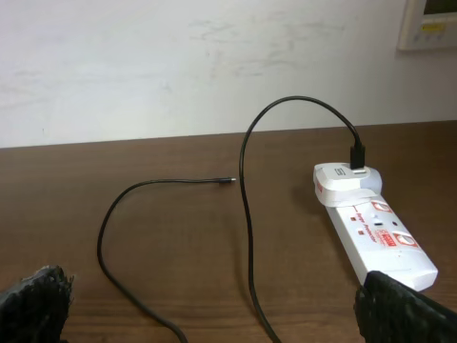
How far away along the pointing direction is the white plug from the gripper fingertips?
Around 16.6 cm.
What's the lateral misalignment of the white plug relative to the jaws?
Right by 15.8 cm.
